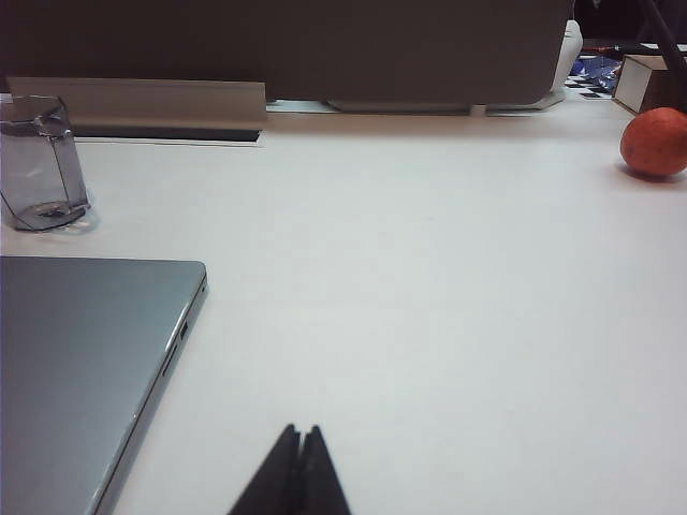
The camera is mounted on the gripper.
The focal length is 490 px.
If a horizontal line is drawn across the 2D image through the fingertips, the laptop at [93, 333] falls above it.
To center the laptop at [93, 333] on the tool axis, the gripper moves 14.8 centimeters to the left and 11.2 centimeters down.
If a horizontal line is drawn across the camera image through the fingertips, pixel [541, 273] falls above it.
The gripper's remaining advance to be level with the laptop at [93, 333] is 16.2 centimeters.
